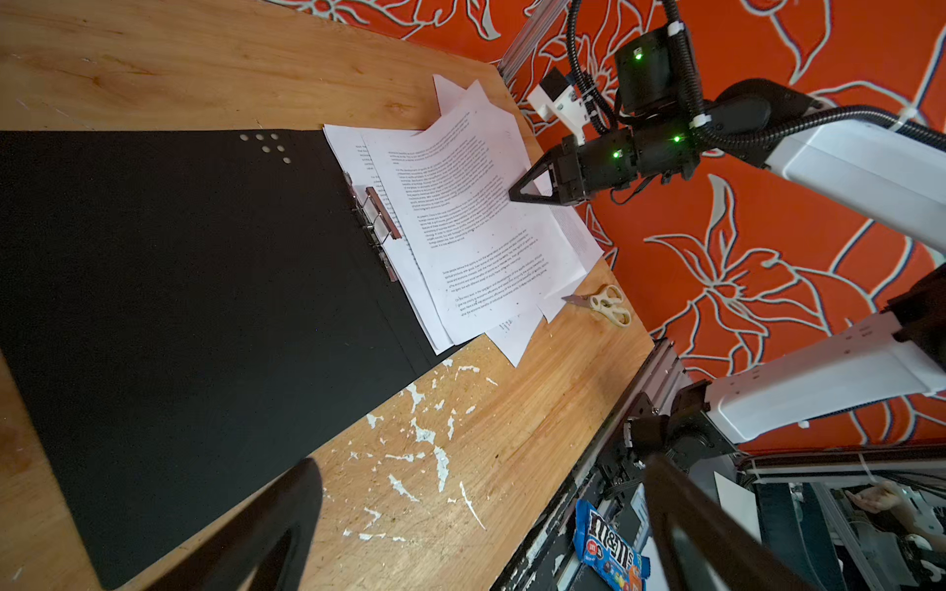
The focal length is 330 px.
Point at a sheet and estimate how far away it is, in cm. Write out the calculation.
Pixel: (494, 253)
Edge pixels: (437, 121), (520, 313)
Span in the image = √((520 − 437)² + (313 − 121)²) = 209 px
Actual span ≈ 33.3 cm
Depth = focal length × actual span / span in the image = 330 × 33.3 / 209 = 52.6 cm
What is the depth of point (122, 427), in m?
0.22
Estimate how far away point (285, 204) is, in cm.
34.8
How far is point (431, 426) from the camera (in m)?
0.35
